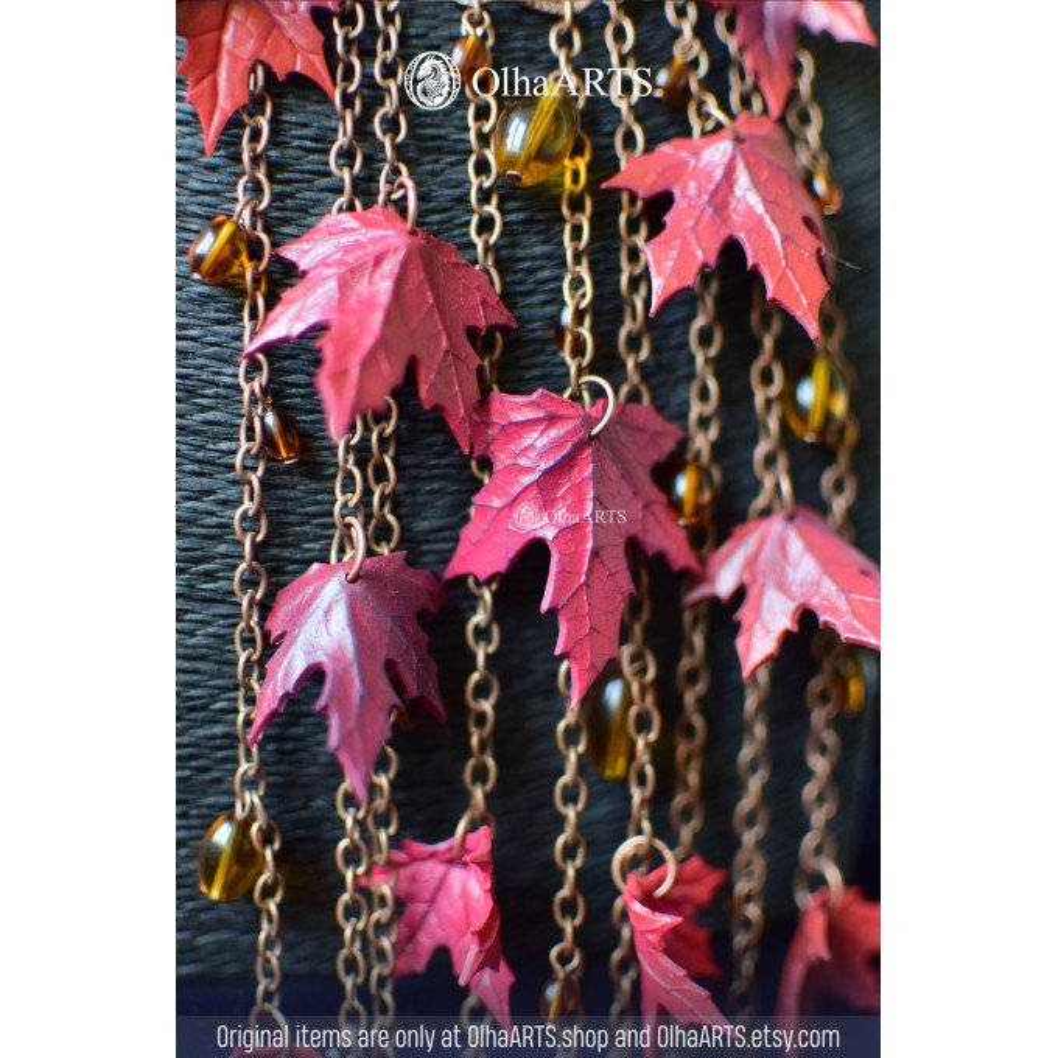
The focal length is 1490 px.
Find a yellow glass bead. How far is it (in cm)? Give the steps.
Pixel: (609, 722)
Edge pixels: (607, 665), (610, 778)
Span in the image = √((610 - 607)² + (778 - 665)²) = 113 px
Actual span ≈ 1.2 cm
Distance from the camera = focal length · actual span / span in the image = 1490 · 1.2 / 113 = 15.8 cm
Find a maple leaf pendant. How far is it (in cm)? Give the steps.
Pixel: (573, 511)
Edge pixels: (551, 392), (582, 697)
Span in the image = √((582 - 551)² + (697 - 392)²) = 307 px
Actual span ≈ 3.0 cm
Distance from the camera = focal length · actual span / span in the image = 1490 · 3.0 / 307 = 14.6 cm
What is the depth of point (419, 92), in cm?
15.1
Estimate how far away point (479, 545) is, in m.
0.150
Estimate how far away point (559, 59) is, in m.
0.152
